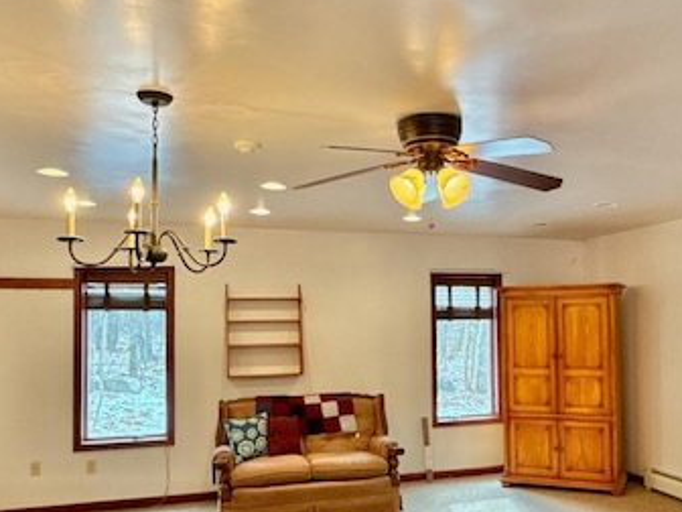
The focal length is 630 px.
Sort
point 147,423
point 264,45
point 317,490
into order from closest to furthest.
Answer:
point 264,45
point 317,490
point 147,423

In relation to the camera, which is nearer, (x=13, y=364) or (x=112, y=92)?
(x=112, y=92)

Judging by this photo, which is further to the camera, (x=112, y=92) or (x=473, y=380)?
(x=473, y=380)

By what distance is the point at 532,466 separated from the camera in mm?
5633

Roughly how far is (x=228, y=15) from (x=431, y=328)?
15.6 feet

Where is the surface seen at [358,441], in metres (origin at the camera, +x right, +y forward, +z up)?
(0.18, 5.52, -1.65)

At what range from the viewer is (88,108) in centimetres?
279

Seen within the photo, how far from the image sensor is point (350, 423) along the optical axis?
220 inches

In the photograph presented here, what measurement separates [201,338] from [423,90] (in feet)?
13.2

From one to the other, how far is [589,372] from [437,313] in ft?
5.38

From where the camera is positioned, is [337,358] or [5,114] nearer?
[5,114]

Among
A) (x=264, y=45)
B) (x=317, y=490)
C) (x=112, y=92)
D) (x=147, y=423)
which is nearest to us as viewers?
(x=264, y=45)

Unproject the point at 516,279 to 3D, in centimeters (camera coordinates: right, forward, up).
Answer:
(189, 652, -25)

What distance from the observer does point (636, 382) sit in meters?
5.75

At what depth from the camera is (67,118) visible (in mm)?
2930

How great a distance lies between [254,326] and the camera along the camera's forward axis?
235 inches

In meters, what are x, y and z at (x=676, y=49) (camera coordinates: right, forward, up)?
(1.11, 1.98, 0.68)

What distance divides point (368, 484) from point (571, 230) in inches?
122

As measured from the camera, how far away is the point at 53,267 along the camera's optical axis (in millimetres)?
5733

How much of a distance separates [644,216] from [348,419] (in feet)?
10.3

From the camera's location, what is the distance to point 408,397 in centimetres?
616

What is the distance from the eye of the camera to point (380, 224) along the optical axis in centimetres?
574

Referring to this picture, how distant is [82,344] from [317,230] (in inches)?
88.2
